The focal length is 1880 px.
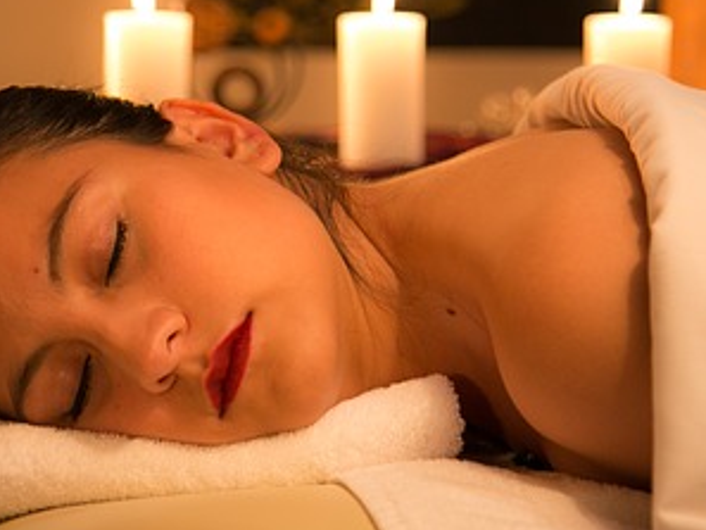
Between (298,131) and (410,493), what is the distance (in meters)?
1.45

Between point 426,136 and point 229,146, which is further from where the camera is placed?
point 426,136

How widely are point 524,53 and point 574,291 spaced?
1.48 metres

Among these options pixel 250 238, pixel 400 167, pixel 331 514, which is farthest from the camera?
pixel 400 167

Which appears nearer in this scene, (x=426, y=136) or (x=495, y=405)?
(x=495, y=405)

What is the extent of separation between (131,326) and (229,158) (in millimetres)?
203

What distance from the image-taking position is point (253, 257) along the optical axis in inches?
44.2

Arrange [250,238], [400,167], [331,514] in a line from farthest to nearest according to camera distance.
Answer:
1. [400,167]
2. [250,238]
3. [331,514]

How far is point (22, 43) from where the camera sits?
93.6 inches

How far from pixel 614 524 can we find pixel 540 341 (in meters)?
0.12

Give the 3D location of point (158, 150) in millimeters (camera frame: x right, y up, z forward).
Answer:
(-125, 73, 1202)

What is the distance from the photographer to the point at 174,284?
1104 millimetres

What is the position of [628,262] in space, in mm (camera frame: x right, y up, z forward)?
(150, 1, 1021)

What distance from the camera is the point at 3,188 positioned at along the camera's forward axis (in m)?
1.15

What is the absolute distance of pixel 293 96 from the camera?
96.7 inches

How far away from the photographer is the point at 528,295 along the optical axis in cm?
105

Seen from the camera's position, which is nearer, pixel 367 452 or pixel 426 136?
pixel 367 452

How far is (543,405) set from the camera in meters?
1.08

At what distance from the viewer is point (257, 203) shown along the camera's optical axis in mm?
1167

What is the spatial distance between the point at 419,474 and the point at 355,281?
244 mm

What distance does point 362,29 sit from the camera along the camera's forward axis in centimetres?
176

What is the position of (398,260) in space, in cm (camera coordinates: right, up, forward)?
(3, 0, 127)

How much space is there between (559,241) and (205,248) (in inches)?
8.3
